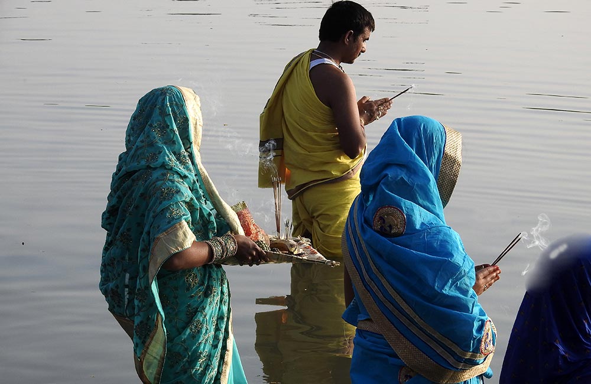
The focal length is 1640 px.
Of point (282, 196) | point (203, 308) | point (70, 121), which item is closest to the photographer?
point (203, 308)

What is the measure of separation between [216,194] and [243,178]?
10577 millimetres

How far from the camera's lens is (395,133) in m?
6.09

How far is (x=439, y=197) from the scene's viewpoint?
6086 millimetres

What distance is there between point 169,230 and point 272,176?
502 centimetres

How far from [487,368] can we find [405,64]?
24.2 meters

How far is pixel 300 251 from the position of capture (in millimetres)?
8125

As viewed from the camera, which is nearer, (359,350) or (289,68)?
(359,350)

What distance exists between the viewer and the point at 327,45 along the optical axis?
1083 centimetres

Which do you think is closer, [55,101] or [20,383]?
[20,383]

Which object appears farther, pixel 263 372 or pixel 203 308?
pixel 263 372

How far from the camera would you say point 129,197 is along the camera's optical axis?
22.8 feet

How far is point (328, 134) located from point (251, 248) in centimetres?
383

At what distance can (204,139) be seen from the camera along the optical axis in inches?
831

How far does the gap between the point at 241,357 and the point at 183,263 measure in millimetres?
3254

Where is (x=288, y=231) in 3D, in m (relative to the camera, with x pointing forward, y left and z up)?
(10.12, 0.04, -0.25)

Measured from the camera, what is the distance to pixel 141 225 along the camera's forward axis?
6937 millimetres

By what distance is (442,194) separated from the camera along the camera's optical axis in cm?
651

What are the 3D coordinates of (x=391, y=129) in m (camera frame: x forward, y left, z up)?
(6.18, -0.36, 0.24)

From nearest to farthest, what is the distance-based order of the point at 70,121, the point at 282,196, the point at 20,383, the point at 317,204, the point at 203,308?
1. the point at 203,308
2. the point at 20,383
3. the point at 317,204
4. the point at 282,196
5. the point at 70,121

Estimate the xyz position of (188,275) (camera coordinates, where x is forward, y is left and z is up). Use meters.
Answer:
(6.94, 0.45, -0.35)

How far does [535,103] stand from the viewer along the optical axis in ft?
80.7

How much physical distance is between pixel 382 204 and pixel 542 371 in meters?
0.84
